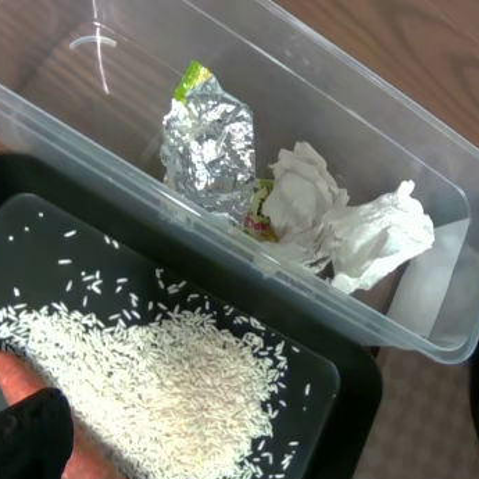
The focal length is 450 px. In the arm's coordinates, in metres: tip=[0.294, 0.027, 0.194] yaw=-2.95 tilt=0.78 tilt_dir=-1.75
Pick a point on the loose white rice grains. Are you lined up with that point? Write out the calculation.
Loose white rice grains: pixel (172, 389)
Where the gripper would land if lowered straight down: (160, 383)
Gap right in the picture ≈ 0.007 m
Gap up in the picture ≈ -0.003 m
Picture right, in the arm's axes = (cos(yaw), sin(yaw)) = (cos(-2.95), sin(-2.95)) = (-0.982, -0.190)
Picture up, in the arm's axes = (-sin(yaw), cos(yaw)) = (0.190, -0.982)
Move = gap right × picture right + gap up × picture up = 0.007 × (-0.982, -0.190) + (-0.003) × (0.190, -0.982) = (-0.007, 0.002) m
New position = tip + move = (0.294, 0.027) + (-0.007, 0.002) = (0.287, 0.029) m
Length of the move = √((-0.007)² + 0.002²) = 0.007 m
Lined up (within 0.02 m)? 0.007 < 0.02, so yes
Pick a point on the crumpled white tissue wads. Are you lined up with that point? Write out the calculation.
Crumpled white tissue wads: pixel (353, 221)
Where the gripper would land if lowered straight down: (160, 383)
Gap right in the picture ≈ 0.105 m
Gap up in the picture ≈ 0.099 m
Picture right, in the arm's axes = (cos(yaw), sin(yaw)) = (cos(-2.95), sin(-2.95)) = (-0.982, -0.190)
Picture up, in the arm's axes = (-sin(yaw), cos(yaw)) = (0.190, -0.982)
Move = gap right × picture right + gap up × picture up = 0.105 × (-0.982, -0.190) + 0.099 × (0.190, -0.982) = (-0.084, -0.117) m
New position = tip + move = (0.294, 0.027) + (-0.084, -0.117) = (0.210, -0.090) m
Length of the move = √((-0.084)² + (-0.117)²) = 0.144 m
Lined up (within 0.02 m)? 0.144 ≥ 0.02, so no
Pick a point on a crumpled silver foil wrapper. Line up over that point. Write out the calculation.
Crumpled silver foil wrapper: pixel (207, 146)
Where the gripper would land if lowered straight down: (160, 383)
Gap right in the picture ≈ 0.014 m
Gap up in the picture ≈ 0.145 m
Picture right, in the arm's axes = (cos(yaw), sin(yaw)) = (cos(-2.95), sin(-2.95)) = (-0.982, -0.190)
Picture up, in the arm's axes = (-sin(yaw), cos(yaw)) = (0.190, -0.982)
Move = gap right × picture right + gap up × picture up = 0.014 × (-0.982, -0.190) + 0.145 × (0.190, -0.982) = (0.014, -0.145) m
New position = tip + move = (0.294, 0.027) + (0.014, -0.145) = (0.308, -0.118) m
Length of the move = √(0.014² + (-0.145)²) = 0.146 m
Lined up already (within 0.02 m)? 0.146 ≥ 0.02, so no
